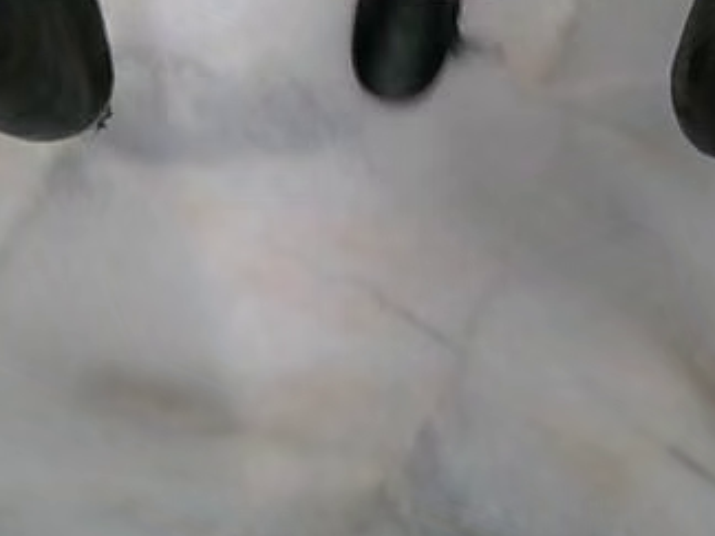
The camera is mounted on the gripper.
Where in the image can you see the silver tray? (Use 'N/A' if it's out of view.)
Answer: N/A
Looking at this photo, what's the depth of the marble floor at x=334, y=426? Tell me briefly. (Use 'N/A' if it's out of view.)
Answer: Looks like 60.7 cm.
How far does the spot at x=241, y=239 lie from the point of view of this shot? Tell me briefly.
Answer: 59.2 cm.
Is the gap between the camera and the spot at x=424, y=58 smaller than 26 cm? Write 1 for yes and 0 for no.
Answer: 0
